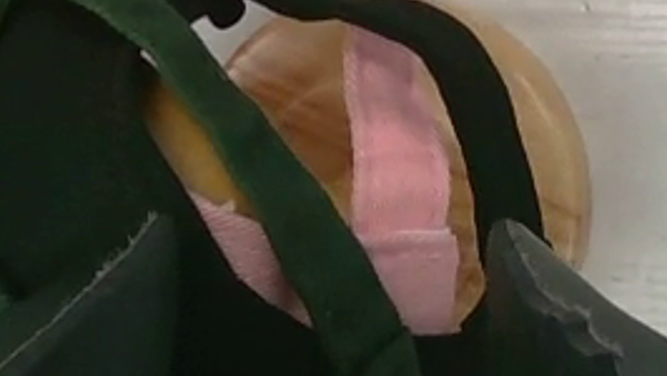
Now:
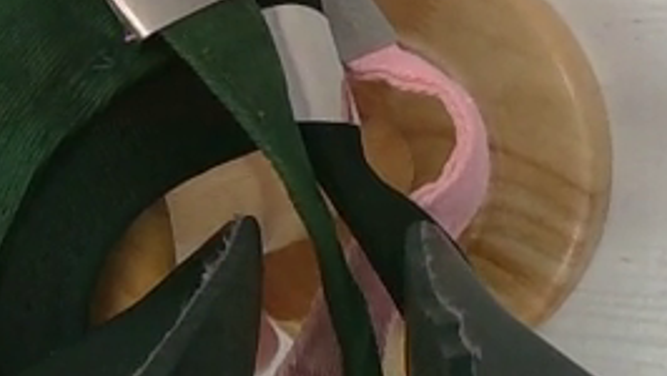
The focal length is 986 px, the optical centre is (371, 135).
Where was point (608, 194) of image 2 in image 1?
[589, 217]
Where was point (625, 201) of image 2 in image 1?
[614, 224]
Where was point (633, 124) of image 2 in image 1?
[621, 151]
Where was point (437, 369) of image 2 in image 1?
on the gripper
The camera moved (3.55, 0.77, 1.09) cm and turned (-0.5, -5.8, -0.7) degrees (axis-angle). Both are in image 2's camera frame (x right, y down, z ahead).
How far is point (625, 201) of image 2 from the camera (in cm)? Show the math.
Match in image 1: (614, 224)
Lens distortion: small
Without the rotation = (614, 224) rotated by (0.5, 5.8, 0.7) degrees = (722, 222)
Parallax in x = 722 - 625 = 97 px
Pixels from centre = 722 - 371 = 351 px
Depth = (focal length * move right - pixels from centre * move ahead) / parallax = (986 * 3.55 - 351 * 1.09) / 97 = (3500.3 - 382.59) / 97 = 3117.71 / 97 = 32.1 cm
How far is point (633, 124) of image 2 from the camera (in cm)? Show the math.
Match in image 1: (621, 151)
Lens distortion: small
Without the rotation = (621, 151) rotated by (0.5, 5.8, 0.7) degrees = (730, 147)
Parallax in x = 730 - 633 = 97 px
Pixels from centre = 730 - 371 = 359 px
Depth = (focal length * move right - pixels from centre * move ahead) / parallax = (986 * 3.55 - 359 * 1.09) / 97 = (3500.3 - 391.31) / 97 = 3108.99 / 97 = 32.1 cm
